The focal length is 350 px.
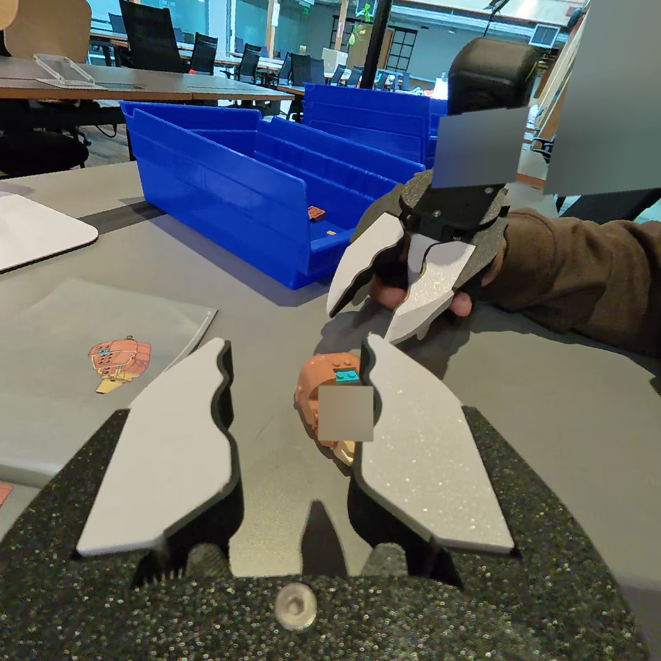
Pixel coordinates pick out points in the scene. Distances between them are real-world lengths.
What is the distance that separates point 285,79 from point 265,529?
20.566ft

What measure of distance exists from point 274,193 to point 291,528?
255 millimetres

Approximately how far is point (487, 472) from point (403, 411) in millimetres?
23

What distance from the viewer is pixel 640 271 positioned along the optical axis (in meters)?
0.36

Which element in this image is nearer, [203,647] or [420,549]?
[203,647]

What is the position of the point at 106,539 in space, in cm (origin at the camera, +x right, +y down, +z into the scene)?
(-4.0, 3.7, 5.5)

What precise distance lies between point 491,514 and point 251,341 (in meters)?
0.23

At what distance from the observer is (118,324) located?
247 millimetres

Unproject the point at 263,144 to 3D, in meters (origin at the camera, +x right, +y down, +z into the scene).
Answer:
(-0.103, -0.273, 0.550)

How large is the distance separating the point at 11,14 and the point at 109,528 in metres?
0.49

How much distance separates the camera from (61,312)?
245 millimetres

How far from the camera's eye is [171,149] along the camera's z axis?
368 millimetres

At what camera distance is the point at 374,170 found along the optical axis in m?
0.47

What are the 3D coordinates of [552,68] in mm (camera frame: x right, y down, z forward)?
(2829, -3345, 5256)

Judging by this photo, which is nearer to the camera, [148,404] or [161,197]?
[148,404]

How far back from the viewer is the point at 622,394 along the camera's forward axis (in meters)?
0.33

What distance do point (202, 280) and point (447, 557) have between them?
318 millimetres

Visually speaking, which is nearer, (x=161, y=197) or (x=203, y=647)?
(x=203, y=647)

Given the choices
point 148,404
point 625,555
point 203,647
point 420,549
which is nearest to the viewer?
point 203,647

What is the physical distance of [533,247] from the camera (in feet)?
1.14

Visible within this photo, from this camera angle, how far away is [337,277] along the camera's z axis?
0.841 ft

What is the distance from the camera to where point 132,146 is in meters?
0.41

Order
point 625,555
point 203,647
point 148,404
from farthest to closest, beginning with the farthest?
point 625,555
point 148,404
point 203,647
